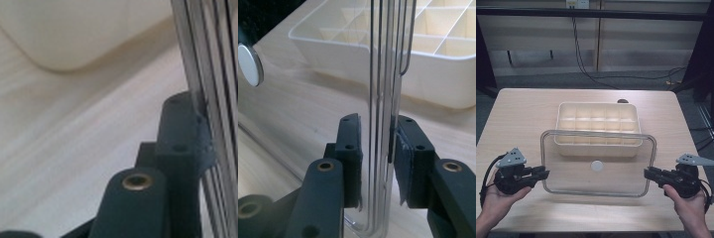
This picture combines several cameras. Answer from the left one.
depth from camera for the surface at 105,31 Approx. 23.4 centimetres
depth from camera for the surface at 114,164 Approx. 21.5 centimetres
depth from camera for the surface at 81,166 Approx. 21.5 centimetres
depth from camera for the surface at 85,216 Approx. 20.0 centimetres
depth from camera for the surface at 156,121 Approx. 23.0 centimetres
